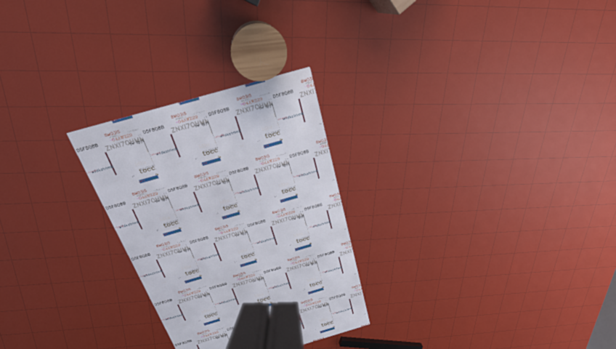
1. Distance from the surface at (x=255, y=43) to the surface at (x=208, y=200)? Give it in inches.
About 6 inches.
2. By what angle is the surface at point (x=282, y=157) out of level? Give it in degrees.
About 0 degrees.
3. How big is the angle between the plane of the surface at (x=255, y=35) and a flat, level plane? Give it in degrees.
About 0 degrees.
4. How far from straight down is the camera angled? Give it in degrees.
About 24 degrees.
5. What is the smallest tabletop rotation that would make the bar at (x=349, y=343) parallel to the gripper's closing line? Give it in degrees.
About 15 degrees.
